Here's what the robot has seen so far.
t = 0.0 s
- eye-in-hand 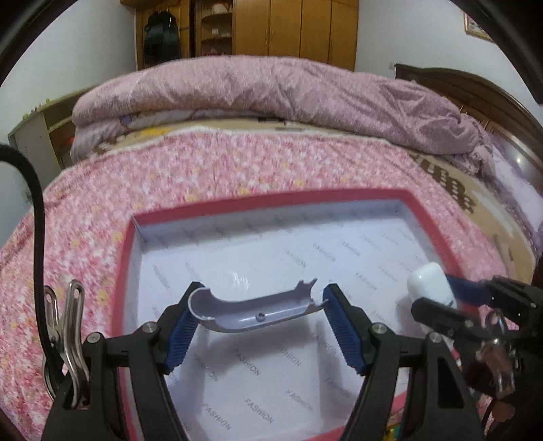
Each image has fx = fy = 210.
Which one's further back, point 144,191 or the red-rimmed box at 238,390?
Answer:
point 144,191
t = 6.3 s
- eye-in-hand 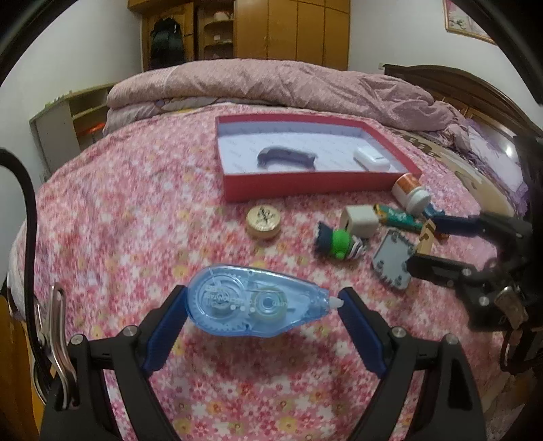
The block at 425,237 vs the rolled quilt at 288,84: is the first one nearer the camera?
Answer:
yep
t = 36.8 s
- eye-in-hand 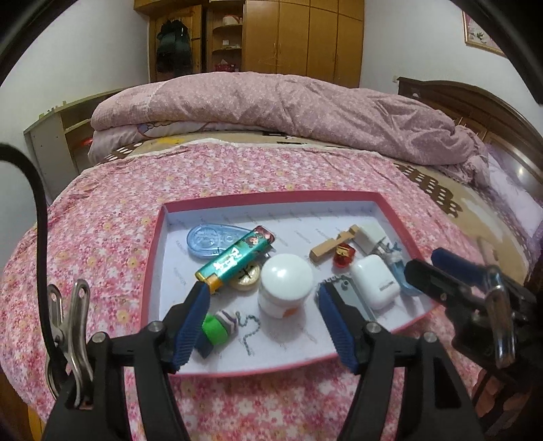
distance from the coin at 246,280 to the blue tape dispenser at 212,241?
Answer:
5.6 centimeters
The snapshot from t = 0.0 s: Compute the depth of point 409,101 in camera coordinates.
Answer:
45.4 centimeters
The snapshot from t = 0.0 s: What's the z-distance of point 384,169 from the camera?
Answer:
33.1 centimeters
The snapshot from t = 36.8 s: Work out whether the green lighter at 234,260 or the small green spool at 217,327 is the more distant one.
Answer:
the green lighter
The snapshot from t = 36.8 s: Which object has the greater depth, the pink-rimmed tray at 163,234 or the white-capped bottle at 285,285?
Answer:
the pink-rimmed tray
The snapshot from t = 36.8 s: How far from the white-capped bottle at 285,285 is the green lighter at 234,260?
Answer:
5.1 centimeters
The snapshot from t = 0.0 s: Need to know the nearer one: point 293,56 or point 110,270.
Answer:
point 110,270
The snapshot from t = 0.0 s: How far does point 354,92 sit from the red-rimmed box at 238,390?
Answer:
71.7 centimeters
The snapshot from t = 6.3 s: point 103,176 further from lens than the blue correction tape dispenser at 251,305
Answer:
yep
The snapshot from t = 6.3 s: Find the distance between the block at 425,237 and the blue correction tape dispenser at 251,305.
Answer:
16.3 centimeters
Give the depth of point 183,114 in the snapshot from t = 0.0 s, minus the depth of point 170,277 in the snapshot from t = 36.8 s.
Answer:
31.6 centimeters
